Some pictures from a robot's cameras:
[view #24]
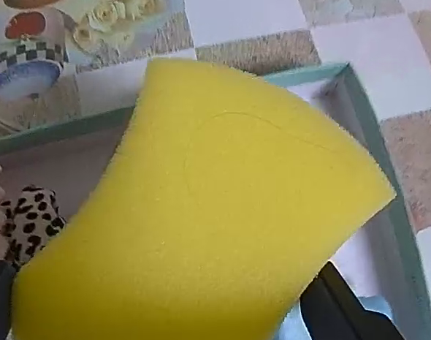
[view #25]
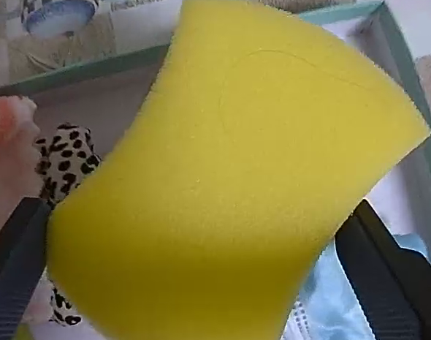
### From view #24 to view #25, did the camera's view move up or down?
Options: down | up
down

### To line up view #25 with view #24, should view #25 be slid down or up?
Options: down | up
down

